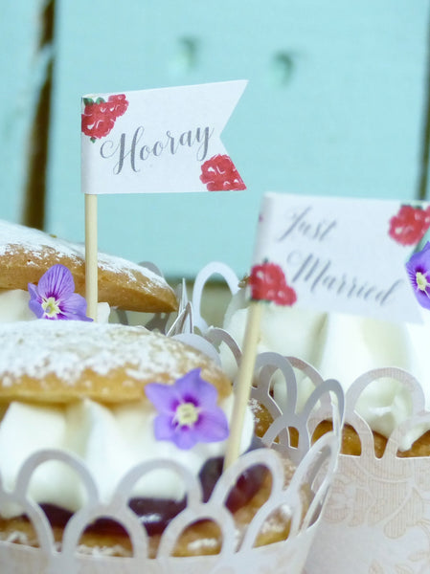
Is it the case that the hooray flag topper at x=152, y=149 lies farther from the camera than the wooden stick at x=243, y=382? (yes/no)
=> yes
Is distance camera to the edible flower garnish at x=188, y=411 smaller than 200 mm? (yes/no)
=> no
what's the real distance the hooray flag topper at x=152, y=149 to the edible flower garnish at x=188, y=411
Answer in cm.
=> 8.8 cm
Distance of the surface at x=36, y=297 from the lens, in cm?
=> 31.2 cm
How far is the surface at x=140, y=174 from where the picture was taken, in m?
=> 0.308 m
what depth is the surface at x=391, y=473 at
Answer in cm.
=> 29.1 cm
